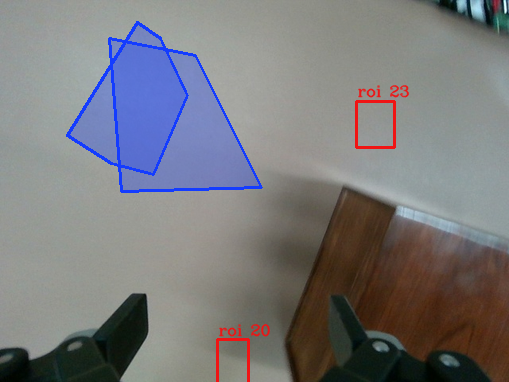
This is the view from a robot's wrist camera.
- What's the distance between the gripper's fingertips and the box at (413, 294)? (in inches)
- 13 inches
